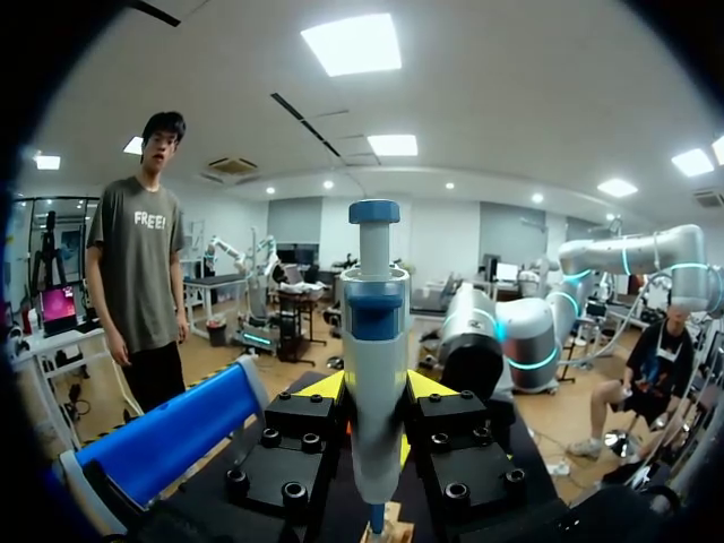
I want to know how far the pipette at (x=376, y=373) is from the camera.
The pipette at (x=376, y=373) sits about 94 mm away.

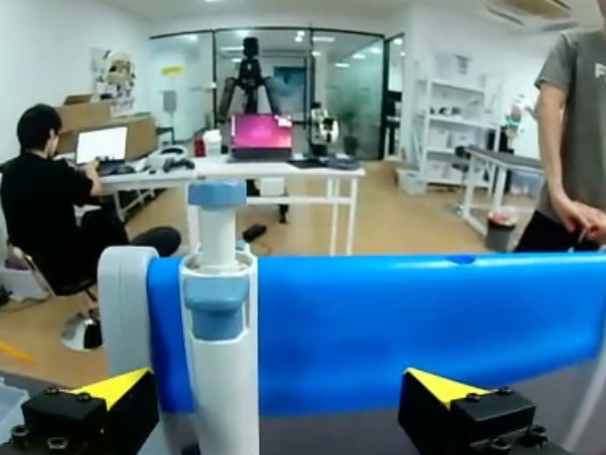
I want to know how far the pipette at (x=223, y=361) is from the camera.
The pipette at (x=223, y=361) sits about 92 mm away.

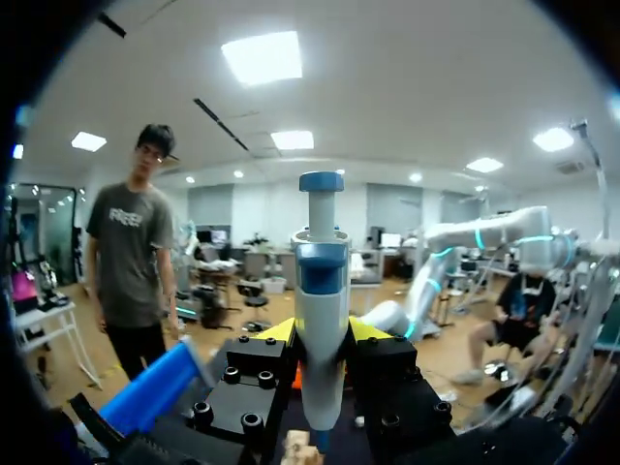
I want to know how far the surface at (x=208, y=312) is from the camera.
The surface at (x=208, y=312) sits about 2396 mm away.

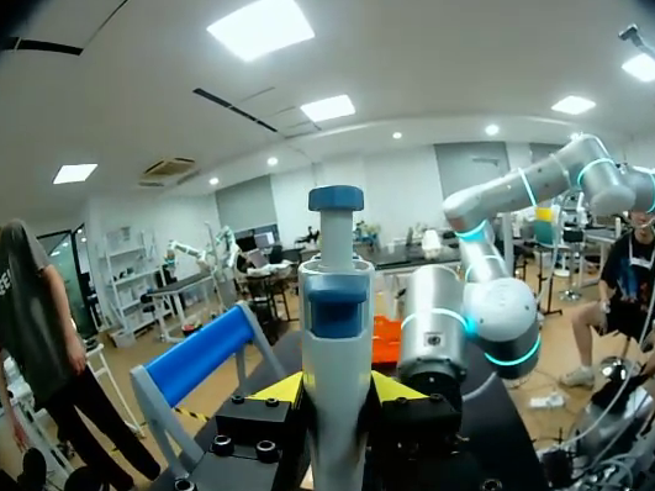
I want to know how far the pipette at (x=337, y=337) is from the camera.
The pipette at (x=337, y=337) sits about 81 mm away.

